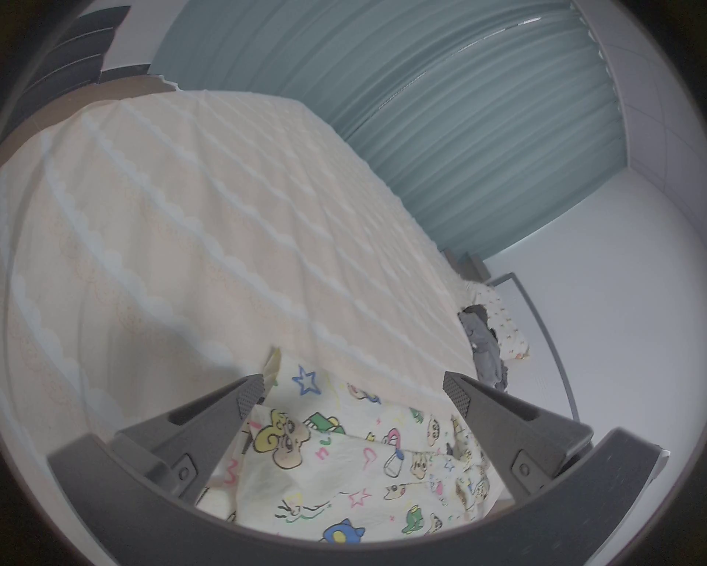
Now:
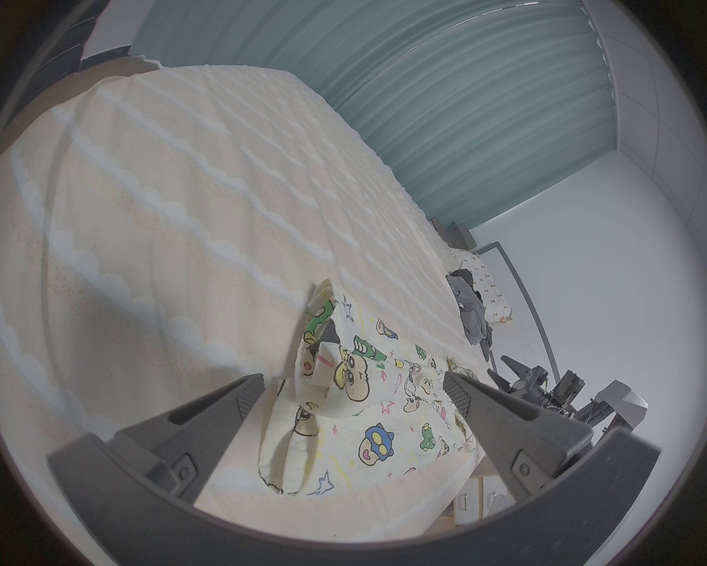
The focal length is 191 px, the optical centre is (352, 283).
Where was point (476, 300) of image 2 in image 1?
[491, 339]
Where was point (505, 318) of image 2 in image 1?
[522, 355]
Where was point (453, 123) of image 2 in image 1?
[464, 151]
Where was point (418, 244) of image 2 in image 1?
[426, 280]
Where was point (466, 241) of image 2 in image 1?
[480, 272]
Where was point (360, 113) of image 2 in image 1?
[370, 143]
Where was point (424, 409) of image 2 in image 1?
[413, 493]
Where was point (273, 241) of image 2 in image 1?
[224, 296]
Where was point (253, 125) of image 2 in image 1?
[236, 153]
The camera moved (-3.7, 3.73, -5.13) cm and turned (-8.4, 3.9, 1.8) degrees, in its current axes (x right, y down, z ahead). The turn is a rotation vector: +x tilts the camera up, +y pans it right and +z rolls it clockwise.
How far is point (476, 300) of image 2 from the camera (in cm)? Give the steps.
Match in image 1: (491, 339)
Lens distortion: too large to triangulate
Estimated depth ≈ 81.6 cm
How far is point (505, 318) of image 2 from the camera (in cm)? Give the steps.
Match in image 1: (522, 355)
Lens distortion: too large to triangulate
Estimated depth ≈ 119.6 cm
